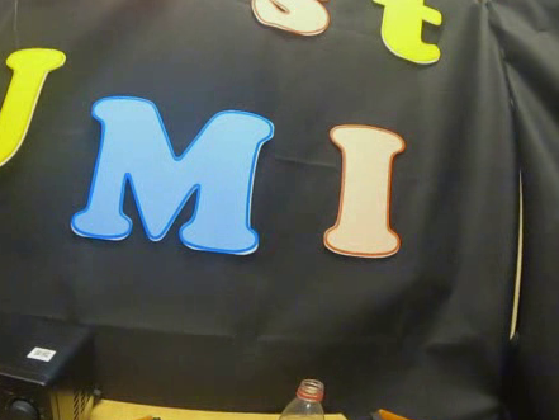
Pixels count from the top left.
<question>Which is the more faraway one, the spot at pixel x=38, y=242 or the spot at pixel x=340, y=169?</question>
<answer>The spot at pixel x=340, y=169 lies farther out.</answer>
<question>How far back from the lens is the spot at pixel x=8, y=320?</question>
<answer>Estimated at 49.9cm.</answer>
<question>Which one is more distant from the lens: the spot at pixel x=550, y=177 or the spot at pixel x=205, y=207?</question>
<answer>I'd go with the spot at pixel x=550, y=177.</answer>
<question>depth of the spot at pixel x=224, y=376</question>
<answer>It's about 68.2cm away.</answer>
